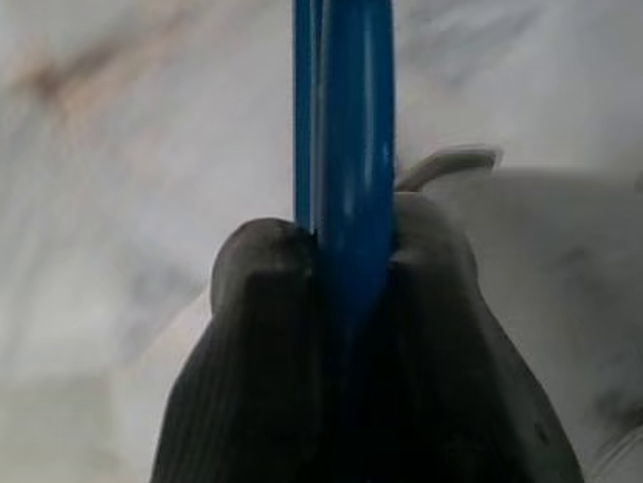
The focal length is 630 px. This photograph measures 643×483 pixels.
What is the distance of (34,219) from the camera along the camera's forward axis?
636 mm

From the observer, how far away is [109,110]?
60.9 centimetres

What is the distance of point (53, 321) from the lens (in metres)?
0.662

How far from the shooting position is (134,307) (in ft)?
2.155

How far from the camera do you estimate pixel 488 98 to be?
605 millimetres

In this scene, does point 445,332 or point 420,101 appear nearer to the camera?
point 445,332

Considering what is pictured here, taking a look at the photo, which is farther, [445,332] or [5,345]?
[5,345]

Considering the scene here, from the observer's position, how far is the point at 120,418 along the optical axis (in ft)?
2.254

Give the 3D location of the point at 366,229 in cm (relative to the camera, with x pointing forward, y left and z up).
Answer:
(7.1, -0.5, 0.1)

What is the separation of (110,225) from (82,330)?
0.120m

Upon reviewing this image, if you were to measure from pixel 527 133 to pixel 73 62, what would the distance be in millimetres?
446

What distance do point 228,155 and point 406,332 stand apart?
0.569 meters

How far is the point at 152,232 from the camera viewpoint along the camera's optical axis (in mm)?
639

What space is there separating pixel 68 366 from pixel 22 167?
216mm

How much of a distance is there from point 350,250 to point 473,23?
572 mm

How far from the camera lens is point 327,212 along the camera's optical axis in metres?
0.073

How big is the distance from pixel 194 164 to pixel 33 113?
169 mm

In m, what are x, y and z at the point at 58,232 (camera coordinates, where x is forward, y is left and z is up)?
(0.639, 0.271, 0.009)

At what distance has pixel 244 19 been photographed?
587 millimetres

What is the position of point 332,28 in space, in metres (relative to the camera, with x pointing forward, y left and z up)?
(0.069, -0.001, 0.024)
